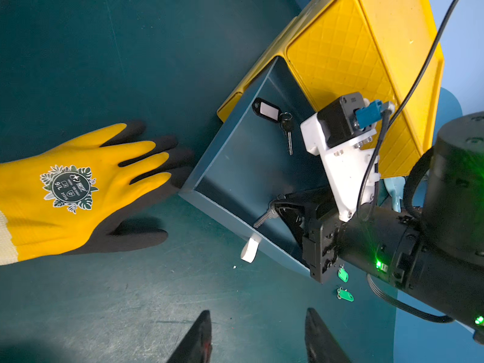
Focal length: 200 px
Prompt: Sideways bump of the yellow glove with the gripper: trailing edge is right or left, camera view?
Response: right

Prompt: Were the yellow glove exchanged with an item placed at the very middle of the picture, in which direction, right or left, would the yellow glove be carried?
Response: right

